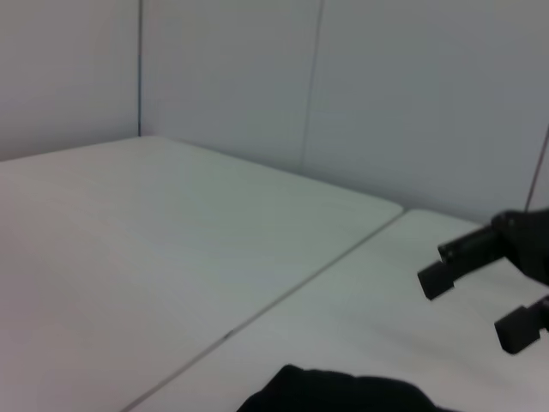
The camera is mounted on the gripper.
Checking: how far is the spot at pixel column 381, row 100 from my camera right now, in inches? 33 inches
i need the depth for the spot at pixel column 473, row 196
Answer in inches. 32 inches
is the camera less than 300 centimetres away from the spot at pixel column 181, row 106 Yes
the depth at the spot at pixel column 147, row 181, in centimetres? 83 centimetres
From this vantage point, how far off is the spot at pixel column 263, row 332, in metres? 0.48 metres
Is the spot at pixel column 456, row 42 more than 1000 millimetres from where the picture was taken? No
